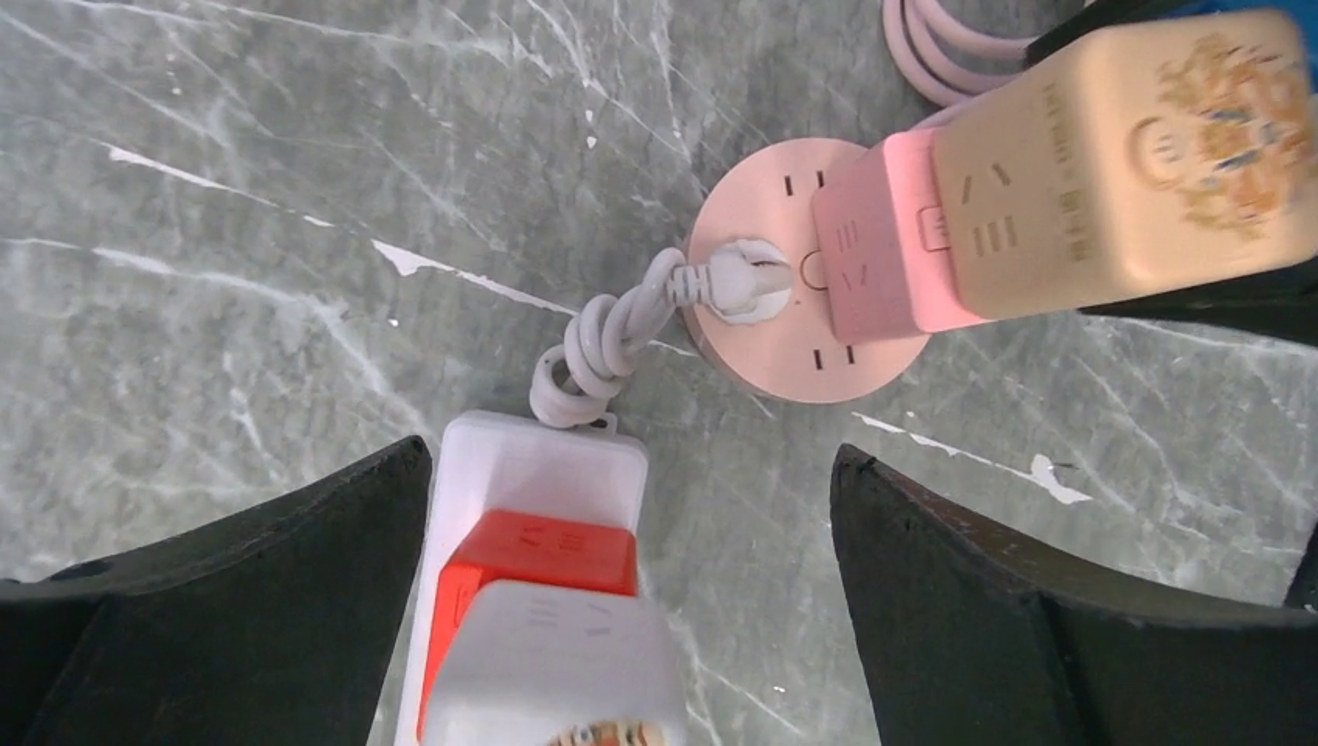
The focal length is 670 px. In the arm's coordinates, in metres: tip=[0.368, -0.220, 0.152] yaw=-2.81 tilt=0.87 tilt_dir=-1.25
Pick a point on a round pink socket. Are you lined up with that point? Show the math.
Round pink socket: at (781, 353)
Where the gripper would land if it went straight down: (638, 413)
Error right in the image: about 0.052 m
Error up in the image: about 0.026 m
Image right, in the arm's axes = (cos(yaw), sin(yaw)) = (cos(-2.81), sin(-2.81)) = (-0.946, -0.326)
Image up, in the arm's axes = (-sin(yaw), cos(yaw)) = (0.326, -0.946)
Move = error right * image right + error up * image up = 0.052 * (-0.946, -0.326) + 0.026 * (0.326, -0.946) = (-0.041, -0.042) m
New position = tip + move = (0.368, -0.220) + (-0.041, -0.042) = (0.327, -0.262) m
Distance to move = sqrt((-0.041)^2 + (-0.042)^2) = 0.059 m
Lined up (within 0.02 m)? 0.059 >= 0.02, so no
